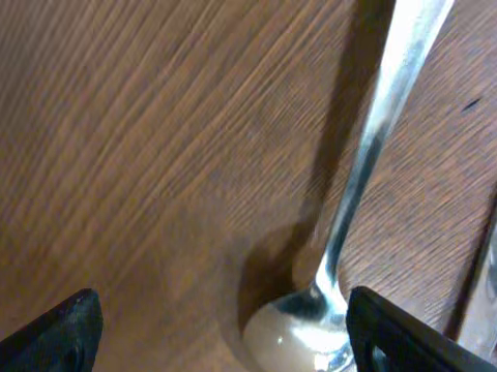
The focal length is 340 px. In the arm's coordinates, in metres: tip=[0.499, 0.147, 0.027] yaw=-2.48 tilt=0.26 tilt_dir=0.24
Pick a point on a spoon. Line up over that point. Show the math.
Spoon: at (295, 331)
Going straight down, the gripper lands at: (246, 245)
Gap right in the image ≈ 0.022 m
Gap up in the image ≈ -0.032 m
Image right, in the arm's axes = (cos(yaw), sin(yaw)) = (cos(-2.48), sin(-2.48)) = (-0.789, -0.614)
Image up, in the arm's axes = (-sin(yaw), cos(yaw)) = (0.614, -0.789)
Move = gap right × image right + gap up × image up = 0.022 × (-0.789, -0.614) + (-0.032) × (0.614, -0.789) = (-0.037, 0.012) m
New position = tip + move = (0.499, 0.147) + (-0.037, 0.012) = (0.462, 0.159) m
Length of the move = √((-0.037)² + 0.012²) = 0.039 m
Lined up before the move (within 0.02 m)? 0.039 ≥ 0.02, so no
